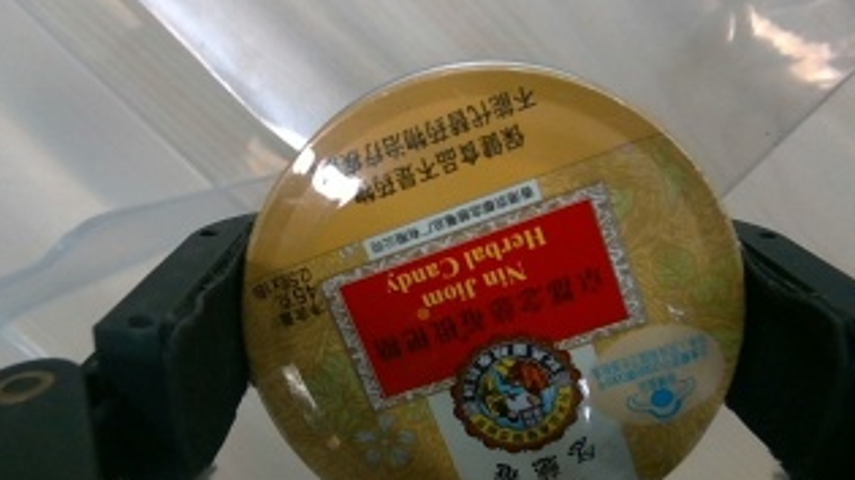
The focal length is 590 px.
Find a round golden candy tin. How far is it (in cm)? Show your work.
Position in the image: (495, 299)
Endpoints: (245, 301), (742, 301)
Apparent span = 742 - 245 = 497 px
Physical span ~ 6.5 cm
Depth = focal length * physical span / apparent span = 590 * 6.5 / 497 = 7.7 cm
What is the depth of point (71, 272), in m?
0.172
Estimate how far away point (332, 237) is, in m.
0.076
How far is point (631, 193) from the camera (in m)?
0.073
